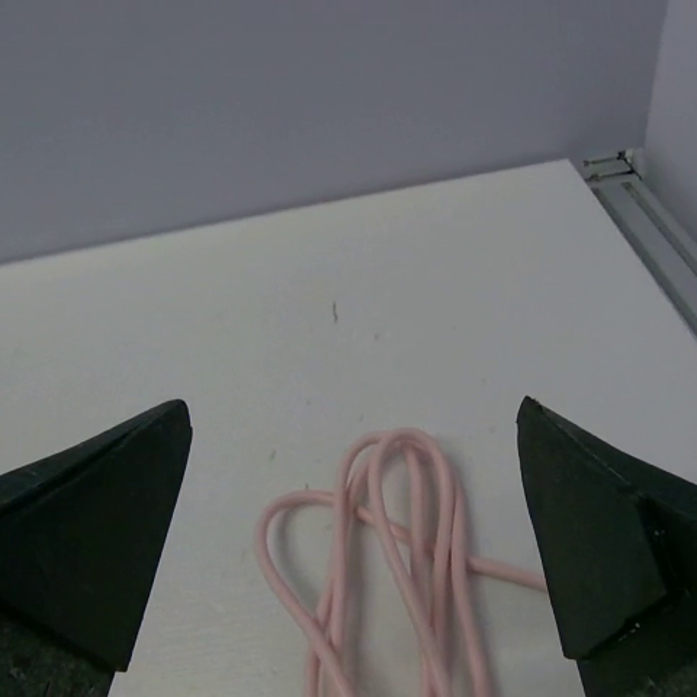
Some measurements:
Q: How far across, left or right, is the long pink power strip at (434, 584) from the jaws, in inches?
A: Right 1.5in
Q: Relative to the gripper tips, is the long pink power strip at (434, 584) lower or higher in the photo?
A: Lower
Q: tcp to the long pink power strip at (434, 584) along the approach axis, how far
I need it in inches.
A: 0.5in
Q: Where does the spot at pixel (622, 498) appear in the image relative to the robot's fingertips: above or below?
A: Below
